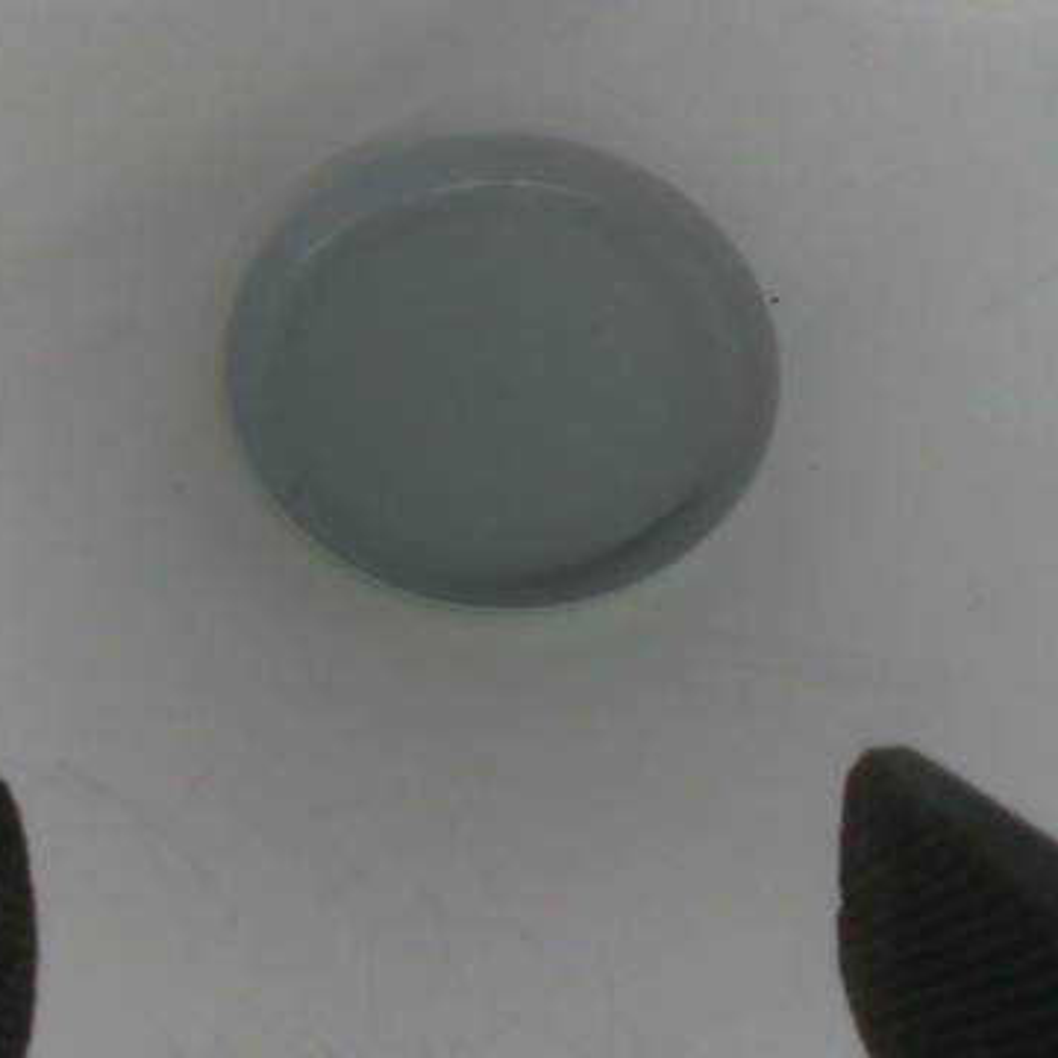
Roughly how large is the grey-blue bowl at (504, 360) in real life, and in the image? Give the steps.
Physical span: about 19.6 cm
Edges: (224, 370), (777, 370)
Span in the image = 777 - 224 = 553 px
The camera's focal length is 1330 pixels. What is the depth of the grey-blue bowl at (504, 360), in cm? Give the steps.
Depth = focal length * physical span / span in the image = 1330 * 19.6 / 553 = 47.1 cm
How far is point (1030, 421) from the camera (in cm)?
47.2
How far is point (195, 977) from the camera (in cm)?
38.7
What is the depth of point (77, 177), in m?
0.526
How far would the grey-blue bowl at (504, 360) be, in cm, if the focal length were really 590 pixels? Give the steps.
Depth = focal length * physical span / span in the image = 590 * 19.6 / 553 = 20.9 cm
